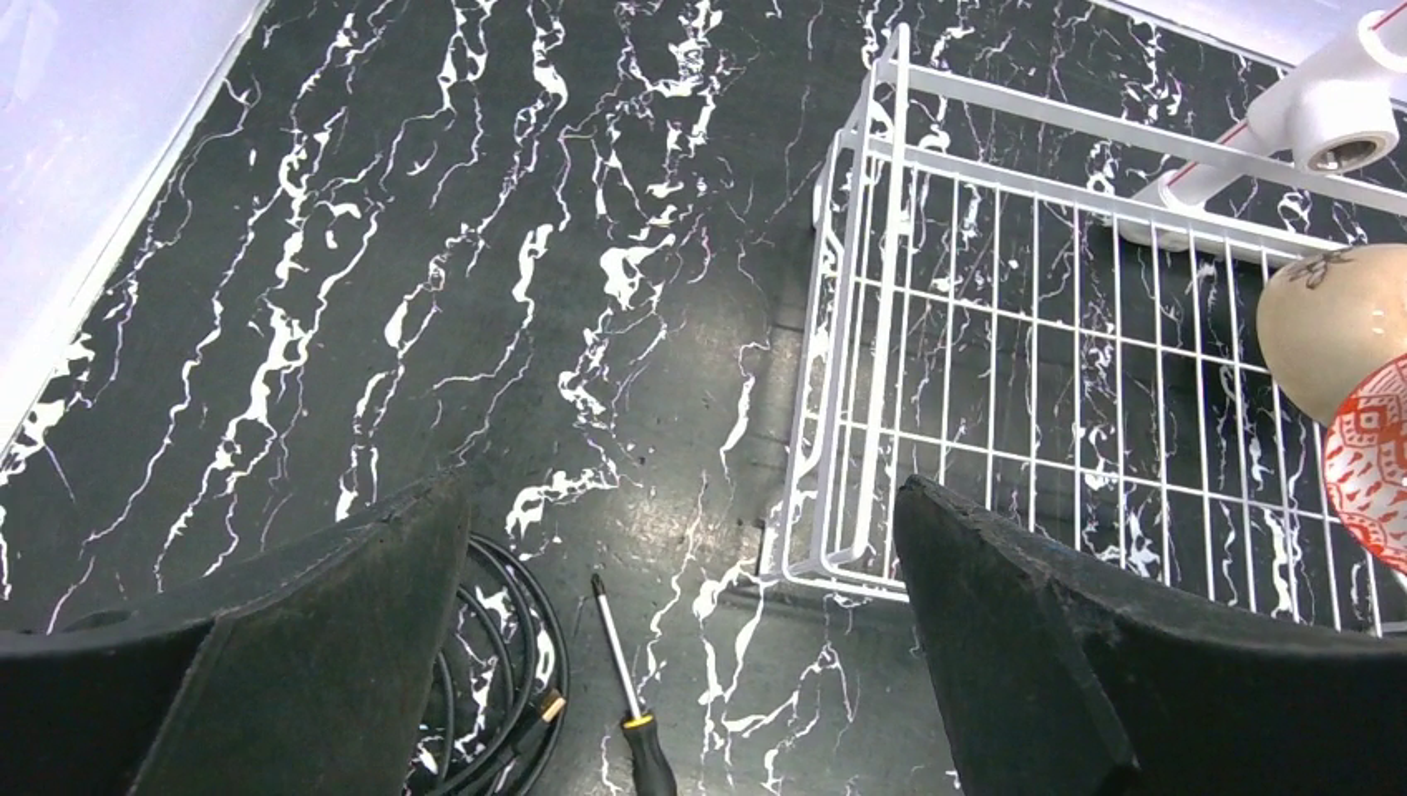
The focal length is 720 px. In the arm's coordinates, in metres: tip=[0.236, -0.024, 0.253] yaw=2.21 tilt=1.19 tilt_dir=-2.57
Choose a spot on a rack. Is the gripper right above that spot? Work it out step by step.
Rack: pixel (1032, 368)
Where the gripper would land: (606, 576)
Offset right in the image ≈ 0.262 m
Offset up in the image ≈ 0.129 m
Image right, in the arm's axes = (cos(yaw), sin(yaw)) = (cos(2.21), sin(2.21)) = (-0.597, 0.803)
Image up, in the arm's axes = (-sin(yaw), cos(yaw)) = (-0.803, -0.597)
Move = offset right * image right + offset up * image up = 0.262 * (-0.597, 0.803) + 0.129 * (-0.803, -0.597) = (-0.260, 0.133) m
Target = tip + move = (0.236, -0.024) + (-0.260, 0.133) = (-0.024, 0.109) m
Length of the move = sqrt((-0.260)^2 + 0.133^2) = 0.292 m
Lined up (within 0.02 m)? 0.292 >= 0.02, so no
